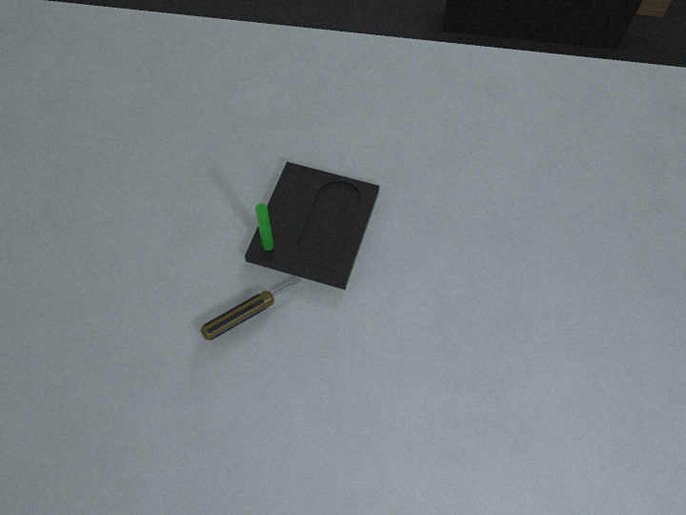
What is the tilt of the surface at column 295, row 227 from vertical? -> 90 deg
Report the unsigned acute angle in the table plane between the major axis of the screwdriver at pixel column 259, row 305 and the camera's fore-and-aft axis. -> 55 deg
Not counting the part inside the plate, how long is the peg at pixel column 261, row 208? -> 6.5 centimetres
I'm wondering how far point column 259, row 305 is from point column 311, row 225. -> 10.0 centimetres
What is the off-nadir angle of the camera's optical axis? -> 29 deg
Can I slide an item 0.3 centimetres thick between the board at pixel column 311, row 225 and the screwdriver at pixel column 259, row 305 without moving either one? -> yes
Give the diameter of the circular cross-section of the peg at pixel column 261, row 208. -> 1.0 centimetres
